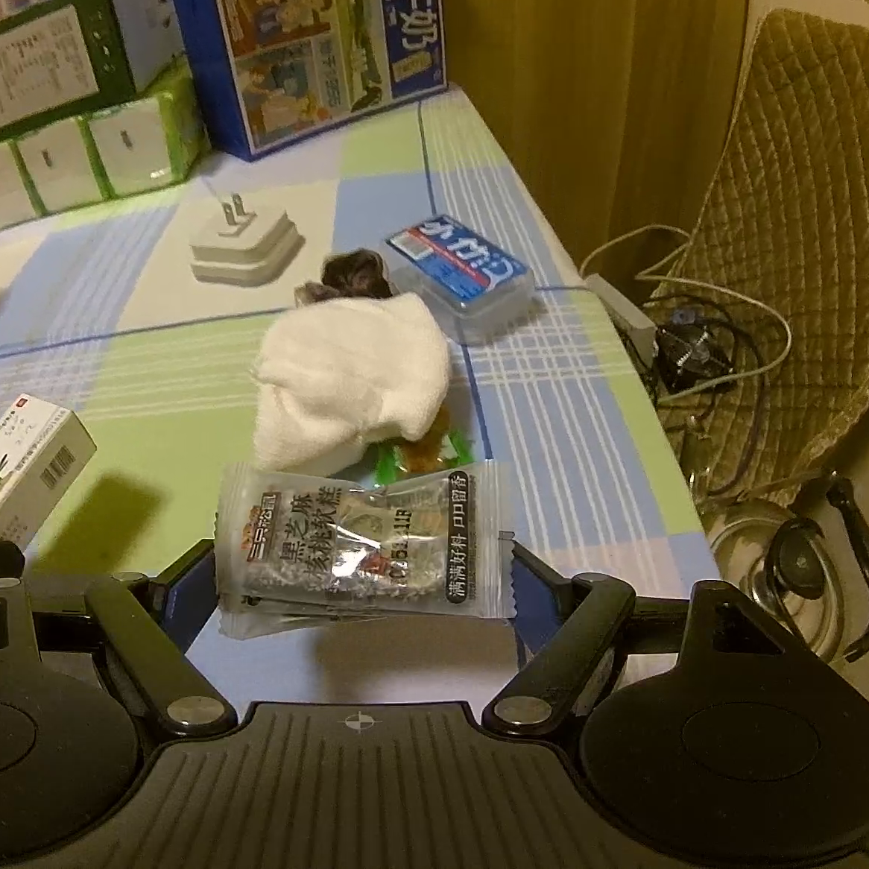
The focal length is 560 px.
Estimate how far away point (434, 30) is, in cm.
52.5
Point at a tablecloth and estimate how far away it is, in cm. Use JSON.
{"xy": [122, 377], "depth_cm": 32.0}
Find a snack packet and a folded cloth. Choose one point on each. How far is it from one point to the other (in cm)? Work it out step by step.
Snack packet: at (361, 542), depth: about 13.1 cm
Folded cloth: at (353, 377), depth: about 23.6 cm
Difference in the image plane: about 4.6 cm
Depth difference = 23.6 - 13.1 = 10.5 cm
Total distance = sqrt(difference in the image plane^2 + depth difference^2) = sqrt(4.6^2 + 10.5^2) = 11.5 cm
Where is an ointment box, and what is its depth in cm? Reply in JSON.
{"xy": [7, 475], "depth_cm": 19.1}
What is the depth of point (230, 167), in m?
0.500
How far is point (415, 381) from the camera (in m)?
0.240
